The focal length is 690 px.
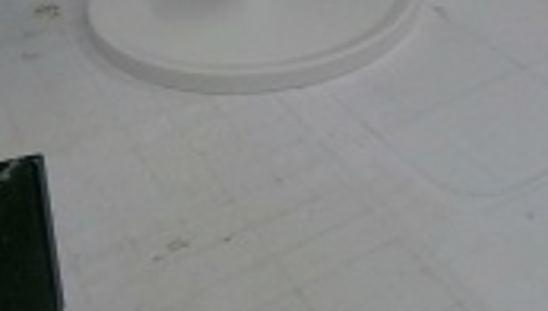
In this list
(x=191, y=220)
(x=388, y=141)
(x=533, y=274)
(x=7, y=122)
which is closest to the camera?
(x=533, y=274)

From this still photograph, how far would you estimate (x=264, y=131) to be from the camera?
0.342m

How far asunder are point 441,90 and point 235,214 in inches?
5.24

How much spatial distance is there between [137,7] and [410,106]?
18.6cm

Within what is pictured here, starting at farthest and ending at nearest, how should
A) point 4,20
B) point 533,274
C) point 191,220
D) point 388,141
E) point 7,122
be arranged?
1. point 4,20
2. point 7,122
3. point 388,141
4. point 191,220
5. point 533,274

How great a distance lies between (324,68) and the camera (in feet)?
1.205

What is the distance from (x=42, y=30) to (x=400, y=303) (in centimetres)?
29.7

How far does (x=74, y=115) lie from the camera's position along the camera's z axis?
36.4 centimetres

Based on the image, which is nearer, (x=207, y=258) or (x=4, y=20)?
(x=207, y=258)

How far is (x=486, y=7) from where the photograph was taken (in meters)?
0.420

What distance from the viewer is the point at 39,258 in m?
0.089

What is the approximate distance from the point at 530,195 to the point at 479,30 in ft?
0.466

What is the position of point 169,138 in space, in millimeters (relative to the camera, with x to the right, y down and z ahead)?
(-51, -9, 344)

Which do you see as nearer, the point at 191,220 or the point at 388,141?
the point at 191,220

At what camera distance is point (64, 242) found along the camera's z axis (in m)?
0.294

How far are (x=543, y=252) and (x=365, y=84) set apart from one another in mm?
137

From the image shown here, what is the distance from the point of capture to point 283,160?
0.324m

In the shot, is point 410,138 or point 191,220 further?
point 410,138

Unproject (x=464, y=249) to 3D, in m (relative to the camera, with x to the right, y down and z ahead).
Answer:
(0.076, 0.037, 0.273)

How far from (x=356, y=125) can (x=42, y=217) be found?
0.853ft

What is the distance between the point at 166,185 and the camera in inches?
12.45

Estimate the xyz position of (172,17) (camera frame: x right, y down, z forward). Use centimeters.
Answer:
(-6.0, -8.3, 41.7)

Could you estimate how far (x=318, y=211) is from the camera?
29.6 cm
